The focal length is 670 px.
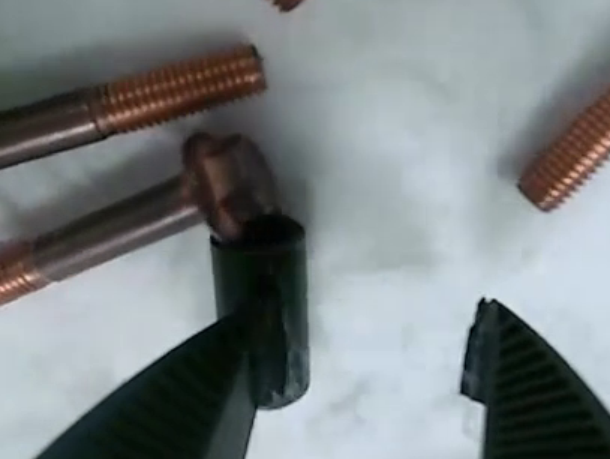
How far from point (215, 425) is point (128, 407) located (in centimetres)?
1.3

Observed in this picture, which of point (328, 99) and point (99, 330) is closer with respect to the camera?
point (328, 99)

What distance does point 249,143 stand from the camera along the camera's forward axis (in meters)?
0.112

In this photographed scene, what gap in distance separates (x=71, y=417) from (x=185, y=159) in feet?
0.209

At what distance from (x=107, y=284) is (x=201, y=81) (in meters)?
0.045

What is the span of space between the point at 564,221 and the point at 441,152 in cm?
2.6

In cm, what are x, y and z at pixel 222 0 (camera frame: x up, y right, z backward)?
(3.5, -1.3, -10.3)

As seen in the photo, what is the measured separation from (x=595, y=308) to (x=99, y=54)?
98 mm

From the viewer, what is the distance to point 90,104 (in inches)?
4.22

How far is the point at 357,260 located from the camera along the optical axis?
0.123m

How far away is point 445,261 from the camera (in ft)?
0.402

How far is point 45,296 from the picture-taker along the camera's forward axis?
128mm

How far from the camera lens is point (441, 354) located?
0.132 meters

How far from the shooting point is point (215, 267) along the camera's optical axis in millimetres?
119

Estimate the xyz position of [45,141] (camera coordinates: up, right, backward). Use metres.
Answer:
(0.014, -0.042, -0.109)

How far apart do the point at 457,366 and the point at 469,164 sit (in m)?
0.042

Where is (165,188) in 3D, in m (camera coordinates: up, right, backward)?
(0.007, -0.024, -0.116)

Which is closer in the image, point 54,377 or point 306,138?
point 306,138

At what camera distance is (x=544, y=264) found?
4.81 inches

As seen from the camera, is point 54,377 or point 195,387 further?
point 54,377

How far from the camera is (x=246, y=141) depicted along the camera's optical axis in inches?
4.39
